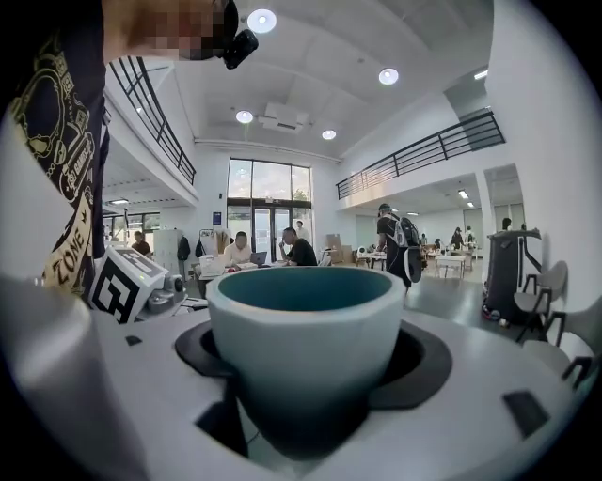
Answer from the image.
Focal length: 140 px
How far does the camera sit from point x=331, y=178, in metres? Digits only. 6.447
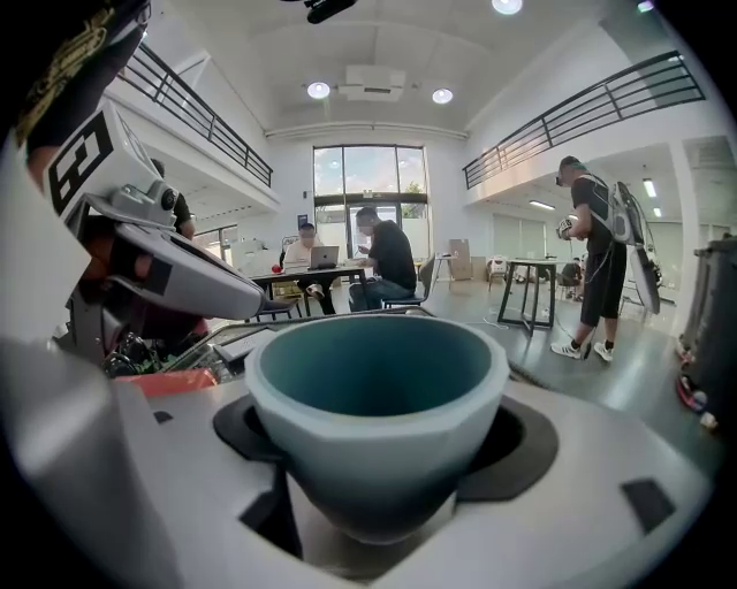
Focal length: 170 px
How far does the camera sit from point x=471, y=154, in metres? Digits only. 4.220
